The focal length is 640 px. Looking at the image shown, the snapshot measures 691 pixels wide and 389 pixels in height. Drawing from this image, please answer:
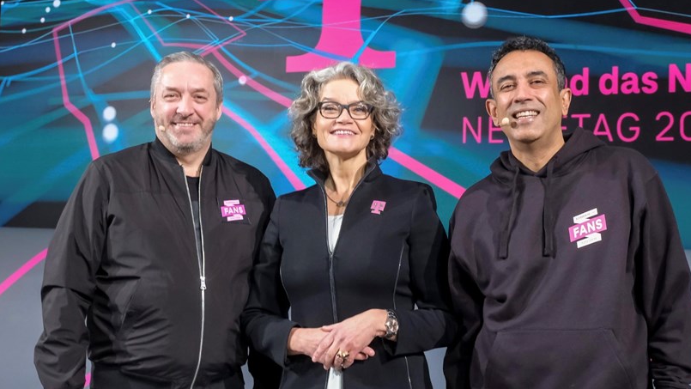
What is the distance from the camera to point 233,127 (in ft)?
13.8

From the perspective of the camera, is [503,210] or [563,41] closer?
[503,210]

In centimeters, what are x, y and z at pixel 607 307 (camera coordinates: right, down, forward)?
(63, 27, 153)

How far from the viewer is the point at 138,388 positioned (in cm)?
183

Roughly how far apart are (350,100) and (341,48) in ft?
7.11

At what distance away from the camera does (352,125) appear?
1.92 metres

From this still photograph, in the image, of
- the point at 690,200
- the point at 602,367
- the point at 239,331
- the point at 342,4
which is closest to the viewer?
the point at 602,367

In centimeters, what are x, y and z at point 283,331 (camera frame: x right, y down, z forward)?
(-17, 38, 176)

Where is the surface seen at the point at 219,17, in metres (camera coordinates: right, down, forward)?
(-0.85, -1.19, 4.32)

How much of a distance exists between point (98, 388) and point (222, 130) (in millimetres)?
2542

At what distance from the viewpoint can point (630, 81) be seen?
3.49 m

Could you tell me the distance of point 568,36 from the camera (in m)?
3.61

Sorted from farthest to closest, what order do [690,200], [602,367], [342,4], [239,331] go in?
1. [342,4]
2. [690,200]
3. [239,331]
4. [602,367]

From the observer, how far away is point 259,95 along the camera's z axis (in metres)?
4.18

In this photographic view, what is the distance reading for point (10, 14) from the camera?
15.4 ft

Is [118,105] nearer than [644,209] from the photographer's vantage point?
No

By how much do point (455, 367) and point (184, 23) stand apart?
3350 millimetres

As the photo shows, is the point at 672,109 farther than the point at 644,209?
Yes

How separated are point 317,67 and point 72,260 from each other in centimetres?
247

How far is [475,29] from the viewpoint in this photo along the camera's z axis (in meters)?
3.79

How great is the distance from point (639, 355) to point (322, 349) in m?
0.78

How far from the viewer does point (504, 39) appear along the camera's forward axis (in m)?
3.75

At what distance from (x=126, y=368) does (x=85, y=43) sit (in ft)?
11.0
